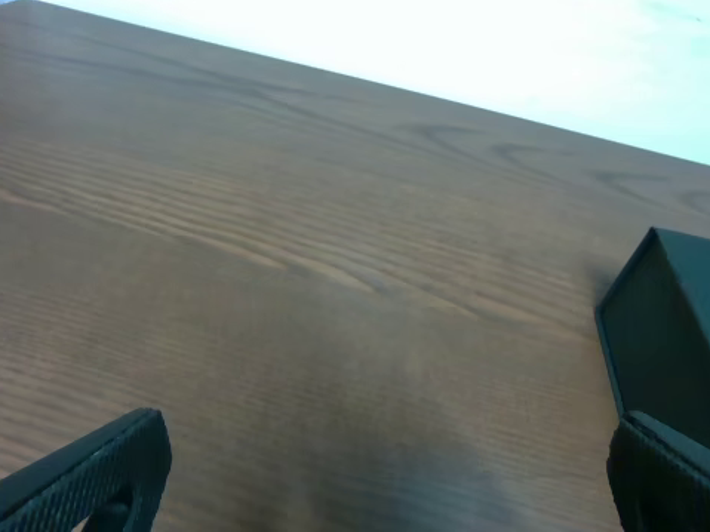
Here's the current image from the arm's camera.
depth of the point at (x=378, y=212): 39.3 cm
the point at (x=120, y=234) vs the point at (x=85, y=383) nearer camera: the point at (x=85, y=383)
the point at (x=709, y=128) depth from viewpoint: 53.9 cm
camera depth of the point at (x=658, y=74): 51.7 cm
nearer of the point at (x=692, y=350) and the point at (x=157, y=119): the point at (x=692, y=350)
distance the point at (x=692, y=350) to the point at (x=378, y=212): 23.8 cm
